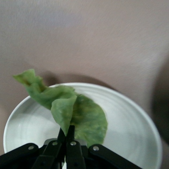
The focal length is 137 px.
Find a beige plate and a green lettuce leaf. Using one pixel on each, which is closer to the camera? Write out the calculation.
Beige plate: at (127, 130), depth ~ 17.3 cm
Green lettuce leaf: at (71, 107), depth ~ 14.2 cm
Depths: 14.2 < 17.3
Closer to the camera: green lettuce leaf
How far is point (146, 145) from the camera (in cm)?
16.8
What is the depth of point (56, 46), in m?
0.16
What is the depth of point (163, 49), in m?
0.15
